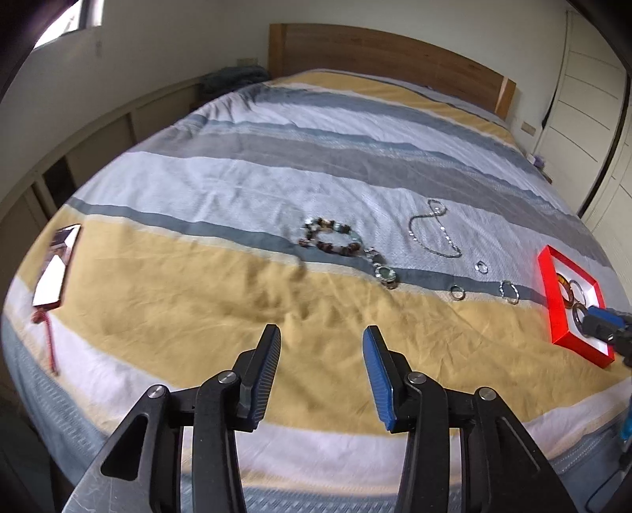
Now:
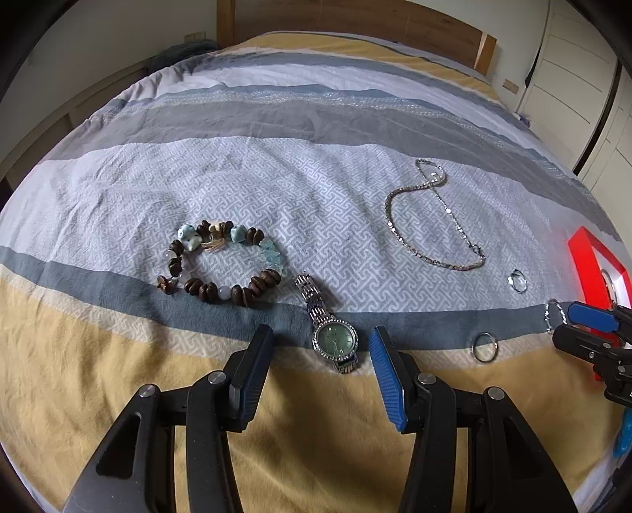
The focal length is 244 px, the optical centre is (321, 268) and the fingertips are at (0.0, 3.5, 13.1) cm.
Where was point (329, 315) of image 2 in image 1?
[382, 265]
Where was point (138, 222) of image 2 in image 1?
[276, 212]
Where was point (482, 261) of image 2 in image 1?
[459, 255]
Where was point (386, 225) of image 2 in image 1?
[408, 232]
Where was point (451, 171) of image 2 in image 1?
[450, 207]
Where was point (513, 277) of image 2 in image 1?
[478, 265]
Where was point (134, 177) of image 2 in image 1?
[257, 185]
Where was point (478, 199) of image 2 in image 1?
[464, 224]
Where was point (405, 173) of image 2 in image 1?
[420, 207]
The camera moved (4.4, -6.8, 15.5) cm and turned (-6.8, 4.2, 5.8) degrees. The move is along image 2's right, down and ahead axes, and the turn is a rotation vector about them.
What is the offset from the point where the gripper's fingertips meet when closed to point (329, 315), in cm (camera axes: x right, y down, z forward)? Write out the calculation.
Same point in image 1: (382, 265)
Lens distortion: small
Without the rotation = (382, 265) rotated by (6.8, -4.2, -5.8) degrees = (362, 231)
Shift in y = 231 - 315 = -84 px
Pixels from centre = 231 - 268 = -37 px
Depth = (focal length * move down - pixels from centre * move ahead) / shift = (244 * (-6.8) - (-37) * 15.5) / (-84) = (-1659.2 - (-573.5)) / (-84) = -1085.7 / (-84) = 12.9 cm
Right of the camera = (x - centre x) * depth / focal length = (329 - 321) * 12.9 / 244 = 0.4 cm
Down from the camera = (y - centre y) * depth / focal length = (315 - 268) * 12.9 / 244 = 2.5 cm
Offset = (right, down, depth) - fingertips = (0.4, 2.5, 12.9) - (0.0, 3.5, 13.1) = (0.4, -1.0, -0.2) cm
Between the fingers? yes
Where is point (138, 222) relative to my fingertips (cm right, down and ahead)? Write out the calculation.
Same point in image 1: (276, 212)
Lens distortion: too large to triangulate
Depth ≈ 14.2 cm
Right of the camera ≈ -13.6 cm
Down from the camera ≈ -3.4 cm
Offset = (right, down, depth) - fingertips = (-13.6, -3.4, 14.2) - (0.0, 3.5, 13.1) = (-13.6, -6.9, 1.1) cm
Between the fingers? no
